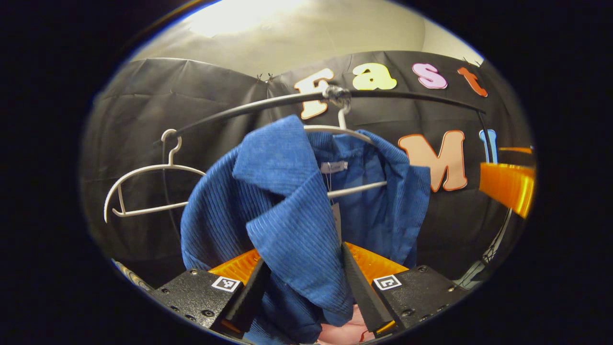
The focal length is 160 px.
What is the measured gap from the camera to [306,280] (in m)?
0.090

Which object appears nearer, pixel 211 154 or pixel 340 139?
pixel 340 139

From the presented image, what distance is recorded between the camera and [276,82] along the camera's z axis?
3.189ft

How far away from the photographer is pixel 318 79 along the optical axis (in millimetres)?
754

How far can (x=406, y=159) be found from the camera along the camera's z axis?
8.09 inches

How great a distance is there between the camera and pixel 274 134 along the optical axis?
0.131 m

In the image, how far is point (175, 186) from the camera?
0.414 m

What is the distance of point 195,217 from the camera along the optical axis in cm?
9.5

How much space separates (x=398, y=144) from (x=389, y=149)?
0.450m

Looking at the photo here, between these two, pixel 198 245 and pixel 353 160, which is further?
pixel 353 160

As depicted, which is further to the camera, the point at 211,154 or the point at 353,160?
the point at 211,154

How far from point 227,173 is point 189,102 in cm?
67.7

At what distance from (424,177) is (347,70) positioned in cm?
83.1

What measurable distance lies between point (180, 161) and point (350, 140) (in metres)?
0.603

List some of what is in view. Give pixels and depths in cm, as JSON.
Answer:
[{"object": "blue jacket", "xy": [287, 211], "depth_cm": 10.4}]

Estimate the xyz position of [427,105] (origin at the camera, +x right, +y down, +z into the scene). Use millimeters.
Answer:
(583, -368, 495)

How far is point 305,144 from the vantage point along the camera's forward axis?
5.13 inches

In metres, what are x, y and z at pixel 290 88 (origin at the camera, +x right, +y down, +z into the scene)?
(-0.107, -0.645, 0.884)
